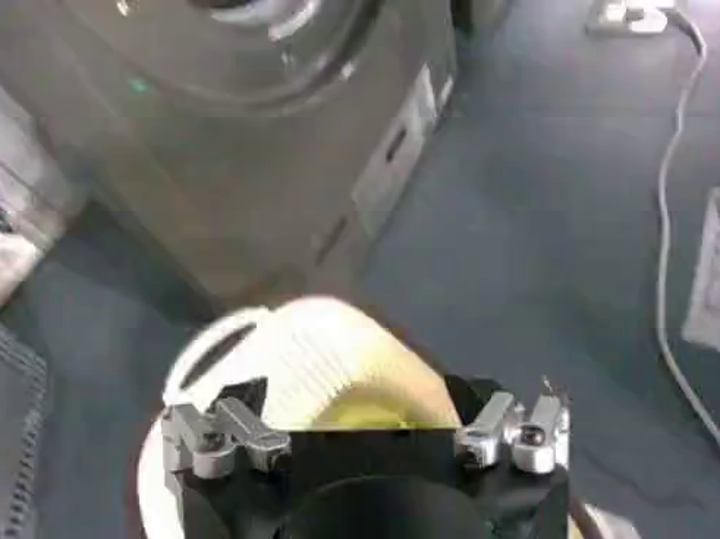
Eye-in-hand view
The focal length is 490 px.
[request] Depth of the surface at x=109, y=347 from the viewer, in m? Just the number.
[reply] 0.890
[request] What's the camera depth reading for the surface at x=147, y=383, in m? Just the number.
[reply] 0.817
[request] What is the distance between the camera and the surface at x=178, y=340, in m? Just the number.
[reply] 0.853
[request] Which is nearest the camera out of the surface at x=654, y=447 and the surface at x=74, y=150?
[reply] surface at x=74, y=150
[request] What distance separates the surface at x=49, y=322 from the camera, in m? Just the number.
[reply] 0.985
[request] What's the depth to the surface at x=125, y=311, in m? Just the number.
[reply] 0.931
